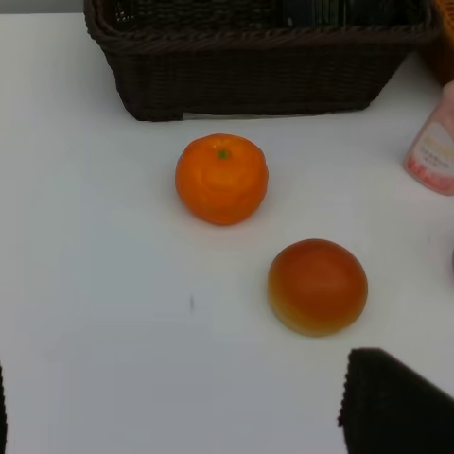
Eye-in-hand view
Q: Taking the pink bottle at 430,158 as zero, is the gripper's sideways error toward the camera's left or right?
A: left
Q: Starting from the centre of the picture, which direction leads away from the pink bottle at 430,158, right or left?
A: left
